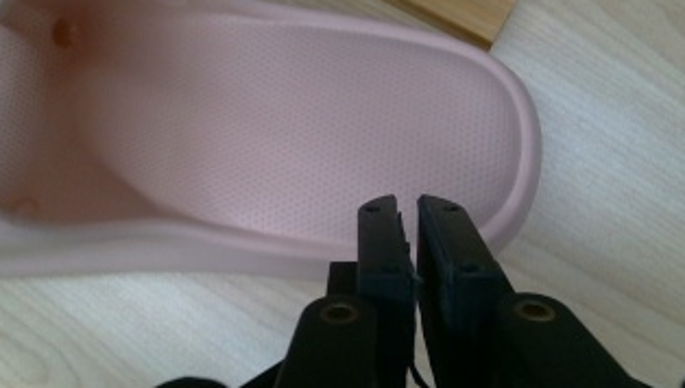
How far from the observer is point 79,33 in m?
0.172

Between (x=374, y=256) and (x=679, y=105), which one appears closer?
(x=374, y=256)

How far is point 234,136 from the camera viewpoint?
0.154 metres

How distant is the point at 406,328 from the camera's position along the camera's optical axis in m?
0.076

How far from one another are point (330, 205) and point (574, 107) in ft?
0.332

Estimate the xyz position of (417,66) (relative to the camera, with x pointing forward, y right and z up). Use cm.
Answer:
(15.1, 2.4, 4.1)

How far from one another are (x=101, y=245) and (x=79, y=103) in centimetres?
5.5

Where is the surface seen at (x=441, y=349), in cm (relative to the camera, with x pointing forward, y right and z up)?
(7.7, 1.6, -2.6)

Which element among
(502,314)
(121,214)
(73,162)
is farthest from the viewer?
(73,162)

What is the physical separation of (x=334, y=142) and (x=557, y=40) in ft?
0.325

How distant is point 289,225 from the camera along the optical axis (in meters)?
0.147

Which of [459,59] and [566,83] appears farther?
[566,83]

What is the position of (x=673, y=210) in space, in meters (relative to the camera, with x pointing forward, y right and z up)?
(0.164, 0.119, -0.006)

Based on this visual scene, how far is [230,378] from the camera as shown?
0.169 meters

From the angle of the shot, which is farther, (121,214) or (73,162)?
(73,162)

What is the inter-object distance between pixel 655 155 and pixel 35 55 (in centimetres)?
22.2

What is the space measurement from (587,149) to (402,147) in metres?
0.076

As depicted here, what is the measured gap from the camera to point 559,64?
0.176m

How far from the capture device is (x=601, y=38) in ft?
0.578

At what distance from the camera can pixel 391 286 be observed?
0.076 metres

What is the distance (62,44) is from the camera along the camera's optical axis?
173 mm

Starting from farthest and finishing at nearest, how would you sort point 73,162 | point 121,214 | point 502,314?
point 73,162, point 121,214, point 502,314

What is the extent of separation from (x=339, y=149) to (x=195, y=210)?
0.049 m
